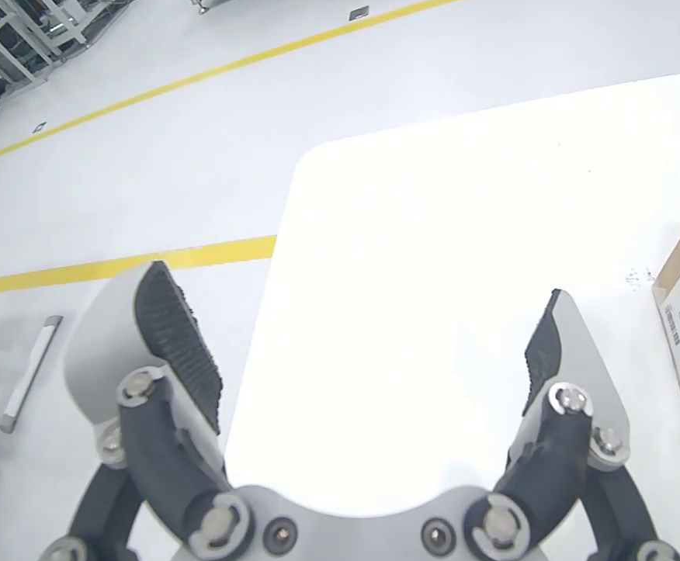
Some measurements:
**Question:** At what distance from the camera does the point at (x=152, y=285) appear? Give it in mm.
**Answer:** Looks like 101 millimeters.

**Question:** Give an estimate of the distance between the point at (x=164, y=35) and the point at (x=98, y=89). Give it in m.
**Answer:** Approximately 0.683 meters.

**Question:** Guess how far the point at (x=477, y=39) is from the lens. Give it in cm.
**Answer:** Approximately 156.6 centimeters.

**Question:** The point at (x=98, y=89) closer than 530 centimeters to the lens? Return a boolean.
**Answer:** true

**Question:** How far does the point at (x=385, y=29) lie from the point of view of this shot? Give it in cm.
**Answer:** It's 185.2 centimeters away.

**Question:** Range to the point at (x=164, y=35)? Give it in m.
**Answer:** The camera is 2.943 meters from the point at (x=164, y=35).

